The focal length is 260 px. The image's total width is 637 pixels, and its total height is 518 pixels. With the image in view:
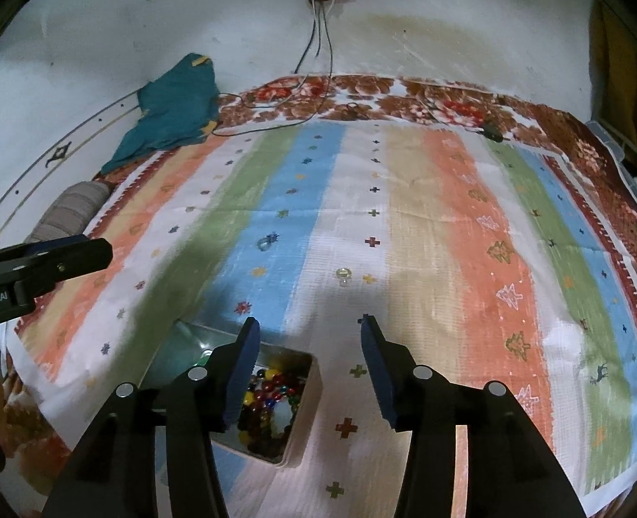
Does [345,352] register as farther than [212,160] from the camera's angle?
No

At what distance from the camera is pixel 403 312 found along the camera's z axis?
0.27 metres

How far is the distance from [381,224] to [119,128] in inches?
47.77

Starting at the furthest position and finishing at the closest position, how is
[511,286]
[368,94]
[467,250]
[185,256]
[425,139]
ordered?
[368,94] → [425,139] → [185,256] → [467,250] → [511,286]

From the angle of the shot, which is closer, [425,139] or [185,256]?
[185,256]

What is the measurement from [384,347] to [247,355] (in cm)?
5.5

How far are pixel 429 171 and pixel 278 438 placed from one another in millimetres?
492

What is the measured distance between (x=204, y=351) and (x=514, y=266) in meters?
0.41

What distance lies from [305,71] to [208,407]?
109.6 cm

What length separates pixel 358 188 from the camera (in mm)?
428

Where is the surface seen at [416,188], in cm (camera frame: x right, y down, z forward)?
(17.0, -12.3, 41.7)

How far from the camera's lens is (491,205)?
37.3 centimetres

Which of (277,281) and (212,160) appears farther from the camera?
(212,160)

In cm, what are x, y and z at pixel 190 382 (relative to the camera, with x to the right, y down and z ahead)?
(-4.1, 4.0, 6.9)

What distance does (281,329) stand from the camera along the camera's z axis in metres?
0.28

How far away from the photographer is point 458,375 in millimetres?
214

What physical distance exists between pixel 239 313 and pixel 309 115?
66.9cm

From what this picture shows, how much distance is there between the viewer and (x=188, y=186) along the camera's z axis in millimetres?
514

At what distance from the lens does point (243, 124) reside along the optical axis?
0.74 meters

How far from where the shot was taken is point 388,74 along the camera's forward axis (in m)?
0.76

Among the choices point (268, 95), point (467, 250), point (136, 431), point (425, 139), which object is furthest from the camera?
point (268, 95)

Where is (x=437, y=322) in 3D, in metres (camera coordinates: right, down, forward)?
(0.131, 0.069, 0.258)

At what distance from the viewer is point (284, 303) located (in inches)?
11.75
